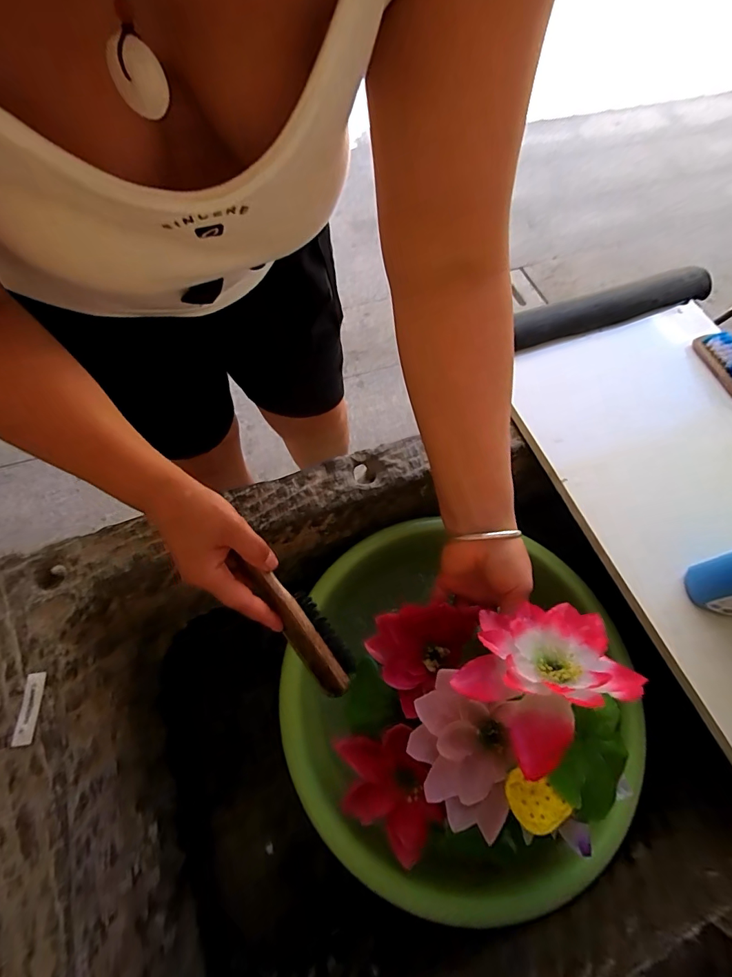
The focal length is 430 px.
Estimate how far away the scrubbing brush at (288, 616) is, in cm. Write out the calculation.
Opposite edges: (230, 551), (342, 695)
True size across the view ≈ 16.3 cm
Size in the image = sqrt((342 - 230)^2 + (695 - 551)^2) = 182 px
Depth = focal length * true size / size in the image = 430 * 16.3 / 182 = 38.5 cm
